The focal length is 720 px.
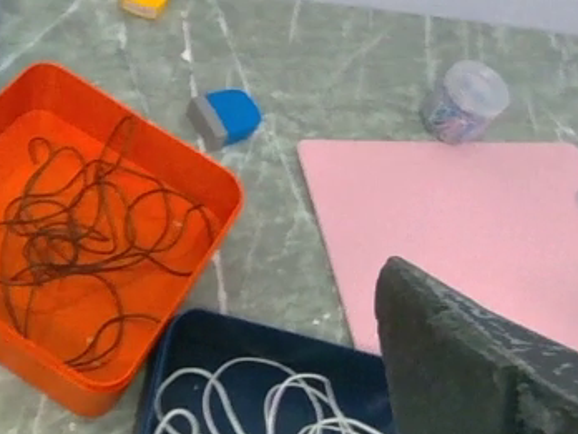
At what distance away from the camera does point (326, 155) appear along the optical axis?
0.623 m

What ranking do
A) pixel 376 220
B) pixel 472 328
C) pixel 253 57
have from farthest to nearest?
pixel 253 57 → pixel 376 220 → pixel 472 328

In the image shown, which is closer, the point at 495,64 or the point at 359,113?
the point at 359,113

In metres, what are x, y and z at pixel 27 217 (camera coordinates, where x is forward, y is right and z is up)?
(0.491, -0.185, 0.000)

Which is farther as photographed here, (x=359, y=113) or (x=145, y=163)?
(x=359, y=113)

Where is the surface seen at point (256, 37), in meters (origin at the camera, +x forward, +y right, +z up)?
(0.669, -0.032, 0.169)

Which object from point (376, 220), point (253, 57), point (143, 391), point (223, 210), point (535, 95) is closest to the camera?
point (143, 391)

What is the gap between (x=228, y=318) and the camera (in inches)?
17.59

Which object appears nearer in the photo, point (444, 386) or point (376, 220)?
point (444, 386)

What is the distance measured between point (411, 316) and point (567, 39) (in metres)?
0.805

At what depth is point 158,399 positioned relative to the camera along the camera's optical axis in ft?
1.488

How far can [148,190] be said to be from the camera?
53.9 centimetres

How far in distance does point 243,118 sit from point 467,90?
208mm

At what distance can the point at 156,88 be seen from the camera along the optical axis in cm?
59.5

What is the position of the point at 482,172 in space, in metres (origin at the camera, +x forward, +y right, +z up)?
(0.679, 0.175, 0.042)

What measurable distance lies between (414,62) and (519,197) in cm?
16.7

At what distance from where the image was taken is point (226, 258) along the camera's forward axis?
0.537m

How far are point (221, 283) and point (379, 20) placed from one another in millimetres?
362

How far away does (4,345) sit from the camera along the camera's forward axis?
410mm

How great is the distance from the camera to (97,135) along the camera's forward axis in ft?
1.771

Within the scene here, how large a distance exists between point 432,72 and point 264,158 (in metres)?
0.231

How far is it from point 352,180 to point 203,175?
15.3cm

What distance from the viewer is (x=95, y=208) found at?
51.4 cm
